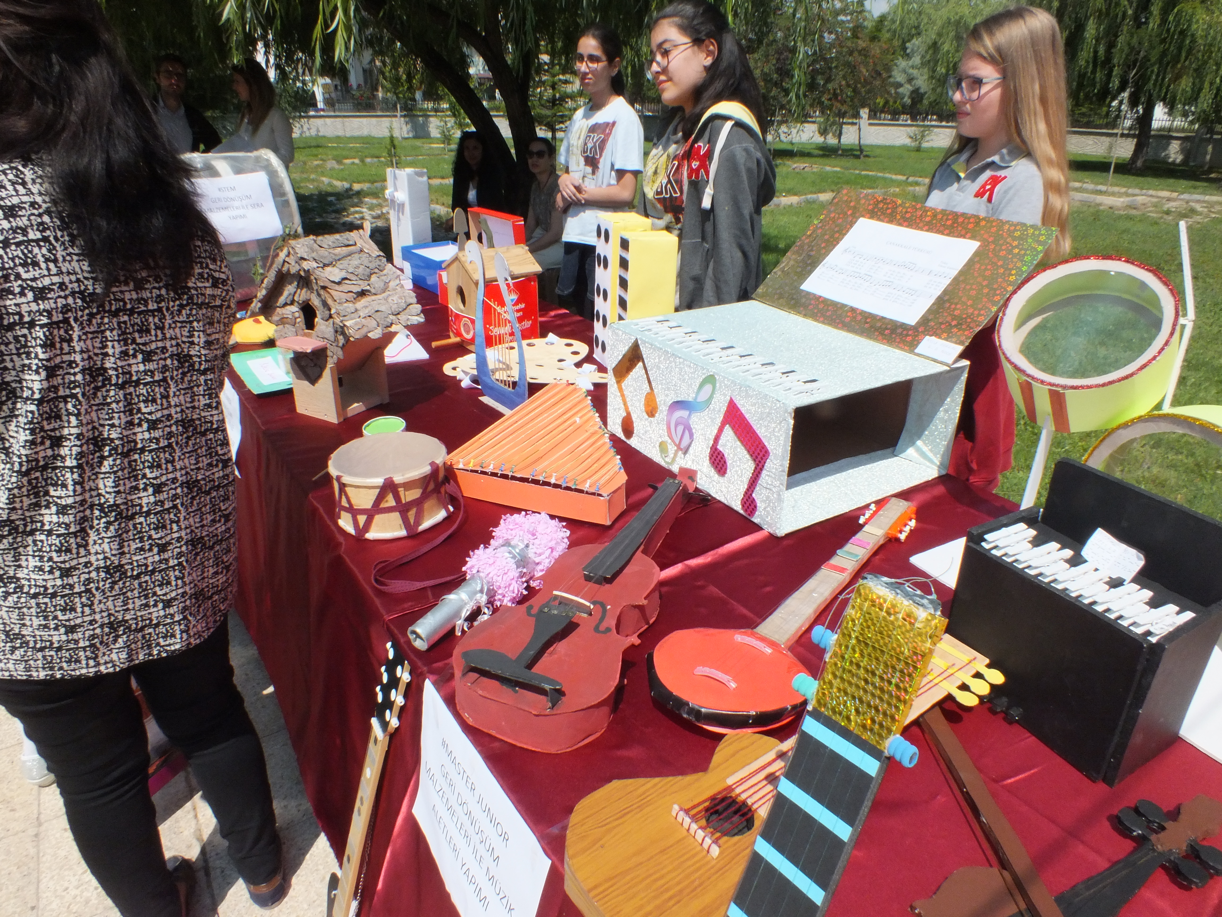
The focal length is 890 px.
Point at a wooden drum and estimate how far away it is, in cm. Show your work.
Location: (389, 484)
Opposite edges: (335, 495), (444, 473)
Size in the image = √((444 − 335)² + (495 − 473)²) = 111 px
Physical size ≈ 14.8 cm
Depth = focal length × physical size / size in the image = 890 × 14.8 / 111 = 118.7 cm
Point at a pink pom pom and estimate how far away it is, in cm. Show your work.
Location: (503, 565)
Opposite edges: (485, 582), (556, 520)
Size in the image = √((556 − 485)² + (582 − 520)²) = 94 px
Physical size ≈ 11.6 cm
Depth = focal length × physical size / size in the image = 890 × 11.6 / 94 = 109.8 cm
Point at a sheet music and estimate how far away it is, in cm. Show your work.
Location: (890, 269)
Opposite edges: (802, 285), (979, 246)
Size in the image = √((979 − 802)² + (285 − 246)²) = 181 px
Physical size ≈ 27.6 cm
Depth = focal length × physical size / size in the image = 890 × 27.6 / 181 = 135.7 cm
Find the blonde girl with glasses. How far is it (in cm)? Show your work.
Location: (1006, 190)
Opposite edges: (984, 487), (1017, 6)
Size in the image = √((1017 − 984)² + (487 − 6)²) = 482 px
Physical size ≈ 84.6 cm
Depth = focal length × physical size / size in the image = 890 × 84.6 / 482 = 156.2 cm
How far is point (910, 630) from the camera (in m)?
0.65
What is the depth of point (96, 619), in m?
1.01
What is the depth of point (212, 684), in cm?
118.8
